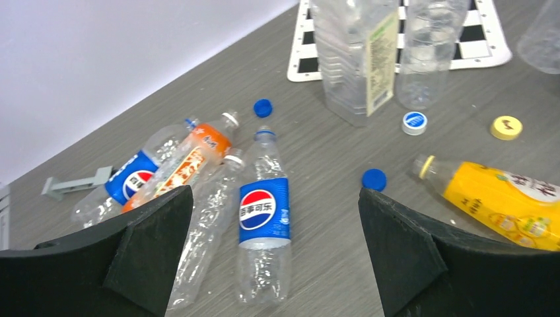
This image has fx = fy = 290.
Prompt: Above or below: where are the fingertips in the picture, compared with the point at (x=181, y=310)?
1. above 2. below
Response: 1

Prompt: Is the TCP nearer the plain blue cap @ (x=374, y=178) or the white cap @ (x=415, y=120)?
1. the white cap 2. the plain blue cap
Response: 2

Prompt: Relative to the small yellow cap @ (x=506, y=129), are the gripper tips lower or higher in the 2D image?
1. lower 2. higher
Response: 1

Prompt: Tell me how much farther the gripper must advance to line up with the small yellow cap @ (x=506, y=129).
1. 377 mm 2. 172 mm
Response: 2

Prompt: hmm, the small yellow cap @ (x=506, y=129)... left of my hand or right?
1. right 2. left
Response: 1

